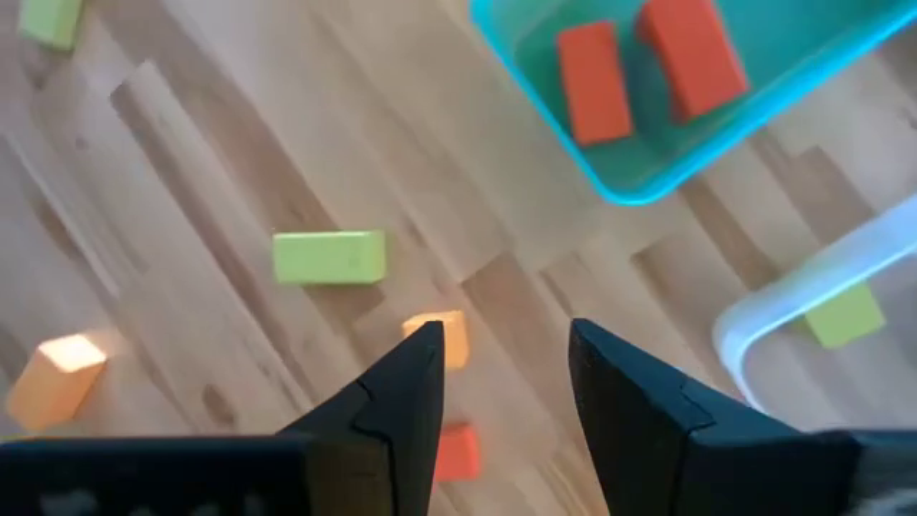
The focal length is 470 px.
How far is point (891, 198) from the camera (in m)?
0.241
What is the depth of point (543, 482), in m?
0.290
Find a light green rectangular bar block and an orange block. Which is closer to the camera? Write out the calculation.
Light green rectangular bar block: at (55, 26), depth ≈ 31.5 cm
Orange block: at (588, 43), depth ≈ 24.4 cm
Compare the depths: 24.4 < 31.5
Closer to the camera: orange block
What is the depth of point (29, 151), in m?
0.341
